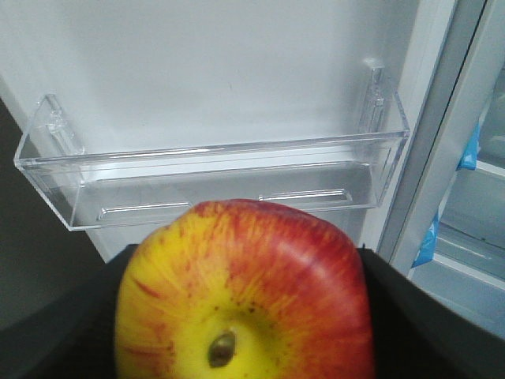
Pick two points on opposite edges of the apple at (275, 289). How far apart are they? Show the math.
Physical size ≈ 5.8 cm
Edges: (119, 289), (365, 289)
Size in pixels = 365 − 119 = 246 px
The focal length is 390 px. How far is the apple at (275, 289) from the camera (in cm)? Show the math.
Depth = focal length × physical size / size in pixels = 390 × 5.8 / 246 = 9.2 cm
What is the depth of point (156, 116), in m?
0.34
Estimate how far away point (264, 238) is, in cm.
9.1
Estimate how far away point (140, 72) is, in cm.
30.9
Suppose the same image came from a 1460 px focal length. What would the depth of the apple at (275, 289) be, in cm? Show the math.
Depth = focal length × physical size / size in pixels = 1460 × 5.8 / 246 = 34.4 cm
